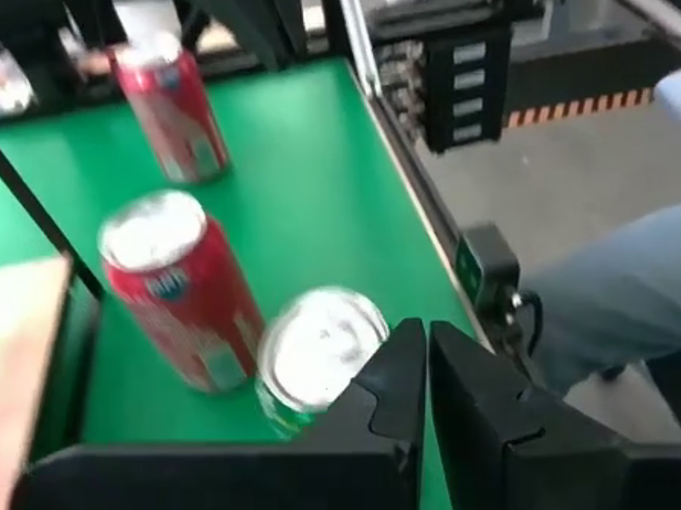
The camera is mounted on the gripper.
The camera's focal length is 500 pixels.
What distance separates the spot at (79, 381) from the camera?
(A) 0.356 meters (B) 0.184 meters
A

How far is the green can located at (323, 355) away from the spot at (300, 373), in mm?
11 millimeters

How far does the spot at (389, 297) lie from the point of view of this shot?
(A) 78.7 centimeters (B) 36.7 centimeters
B

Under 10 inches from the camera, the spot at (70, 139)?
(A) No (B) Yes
A

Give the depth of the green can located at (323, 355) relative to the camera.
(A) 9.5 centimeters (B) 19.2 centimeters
B

